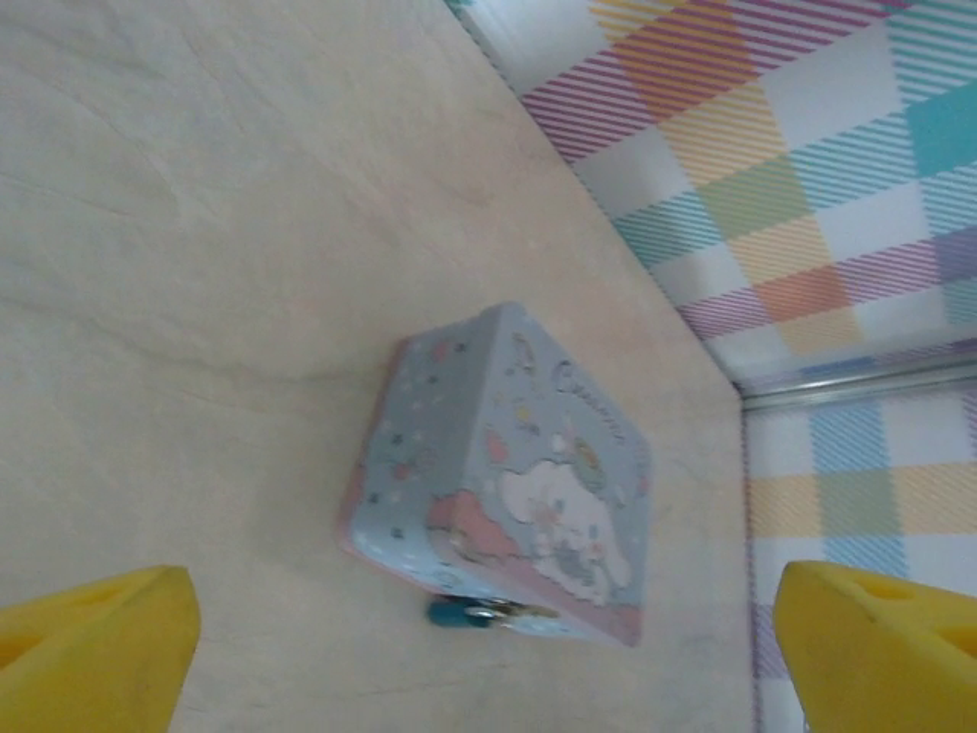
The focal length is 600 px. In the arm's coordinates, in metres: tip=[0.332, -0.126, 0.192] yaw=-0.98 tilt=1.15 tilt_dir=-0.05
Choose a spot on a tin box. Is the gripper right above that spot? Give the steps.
Tin box: pixel (519, 458)
Going straight down, the gripper lands at: (50, 598)
Offset right in the picture ≈ 0.150 m
Offset up in the picture ≈ 0.061 m
Picture right, in the arm's axes = (cos(yaw), sin(yaw)) = (cos(-0.98), sin(-0.98)) = (0.557, -0.830)
Picture up, in the arm's axes = (-sin(yaw), cos(yaw)) = (0.830, 0.557)
Move = offset right × picture right + offset up × picture up = 0.150 × (0.557, -0.830) + 0.061 × (0.830, 0.557) = (0.134, -0.091) m
Goal = tip + move = (0.332, -0.126) + (0.134, -0.091) = (0.466, -0.217) m
Distance to move = √(0.134² + (-0.091)²) = 0.162 m
Lined up (within 0.02 m)? 0.162 ≥ 0.02, so no
